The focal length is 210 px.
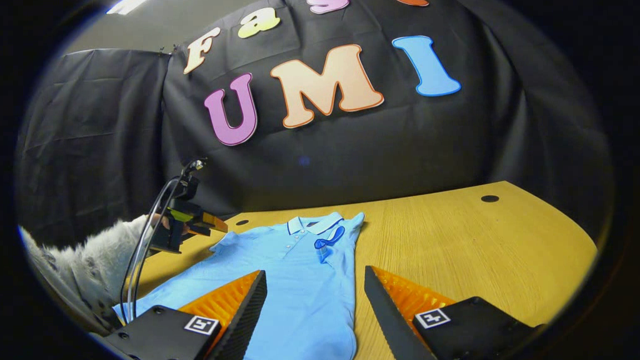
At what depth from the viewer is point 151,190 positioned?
716 millimetres

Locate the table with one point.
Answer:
(463,242)

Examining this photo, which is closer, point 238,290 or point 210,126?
point 238,290

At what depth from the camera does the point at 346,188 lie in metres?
0.698

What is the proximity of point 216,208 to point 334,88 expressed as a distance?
31.86 inches

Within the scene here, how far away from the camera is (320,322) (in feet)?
0.644

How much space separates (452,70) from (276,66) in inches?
25.90

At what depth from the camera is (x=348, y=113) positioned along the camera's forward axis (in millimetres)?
630

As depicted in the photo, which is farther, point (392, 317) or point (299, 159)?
point (299, 159)

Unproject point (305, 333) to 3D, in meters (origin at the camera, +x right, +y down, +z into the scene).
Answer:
(-0.016, 0.218, 0.179)

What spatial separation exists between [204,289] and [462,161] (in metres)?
0.816

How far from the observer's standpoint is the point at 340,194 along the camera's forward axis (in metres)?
0.711

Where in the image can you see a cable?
(143, 242)

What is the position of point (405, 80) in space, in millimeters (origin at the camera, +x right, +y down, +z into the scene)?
(284, -374, 542)

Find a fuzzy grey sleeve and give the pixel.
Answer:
[94, 256]

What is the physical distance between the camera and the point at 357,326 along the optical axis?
17.8 centimetres

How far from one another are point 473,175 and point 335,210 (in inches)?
20.17

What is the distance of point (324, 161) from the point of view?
2.285ft

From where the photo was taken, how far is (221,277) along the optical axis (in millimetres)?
331

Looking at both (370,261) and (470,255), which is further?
(370,261)
